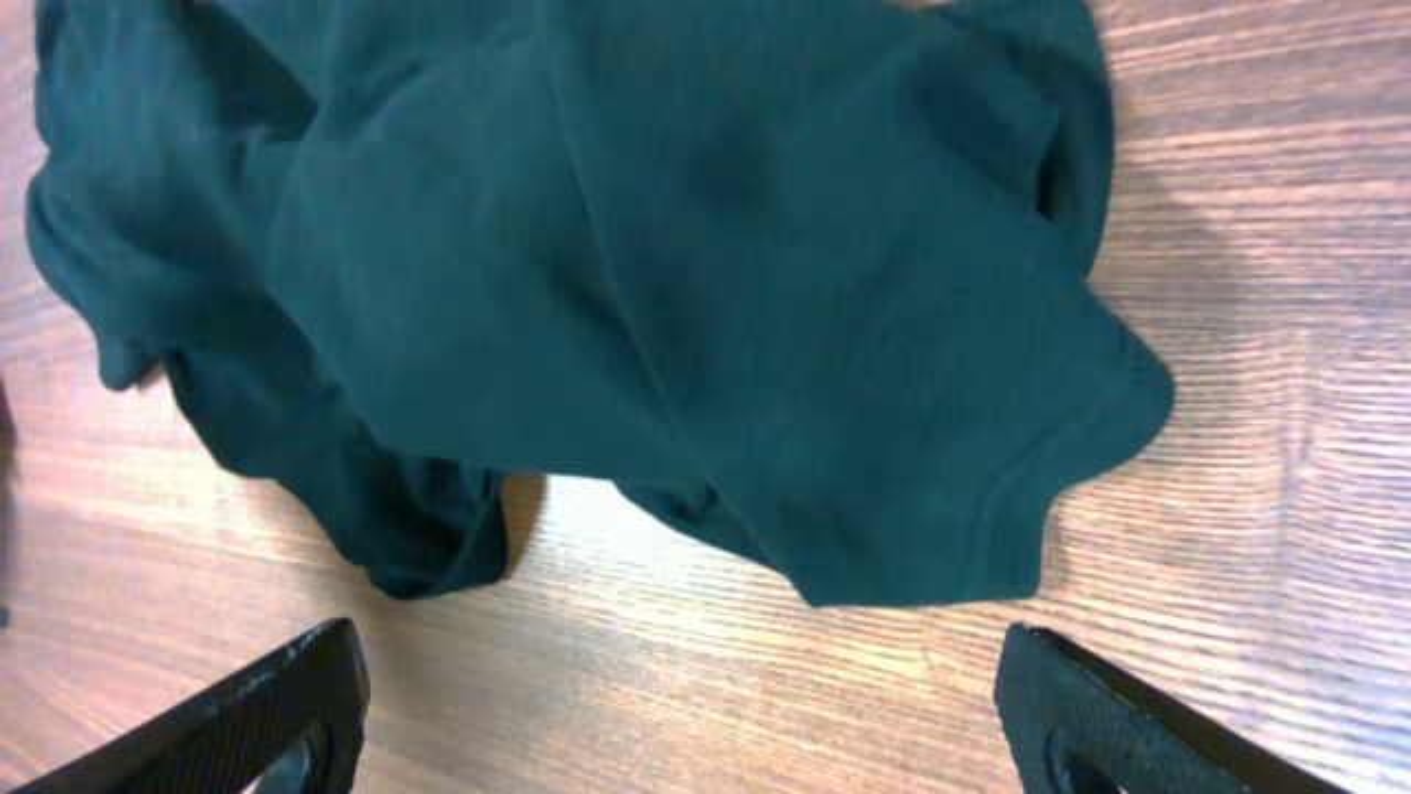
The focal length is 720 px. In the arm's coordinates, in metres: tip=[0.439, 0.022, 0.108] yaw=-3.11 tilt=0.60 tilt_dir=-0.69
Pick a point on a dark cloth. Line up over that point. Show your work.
Dark cloth: pixel (664, 245)
Spot straight below the gripper: (875, 515)
Error right in the picture ≈ -0.047 m
Error up in the picture ≈ 0.068 m
Picture right, in the arm's axes = (cos(yaw), sin(yaw)) = (cos(-3.11), sin(-3.11)) = (-1.000, -0.032)
Picture up, in the arm's axes = (-sin(yaw), cos(yaw)) = (0.032, -1.000)
Move = error right * picture right + error up * picture up = -0.047 * (-1.000, -0.032) + 0.068 * (0.032, -1.000) = (0.049, -0.066) m
Goal = tip + move = (0.439, 0.022) + (0.049, -0.066) = (0.488, -0.044) m
Distance to move = sqrt(0.049^2 + (-0.066)^2) = 0.082 m
Lined up before the move (within 0.02 m)? 0.082 >= 0.02, so no
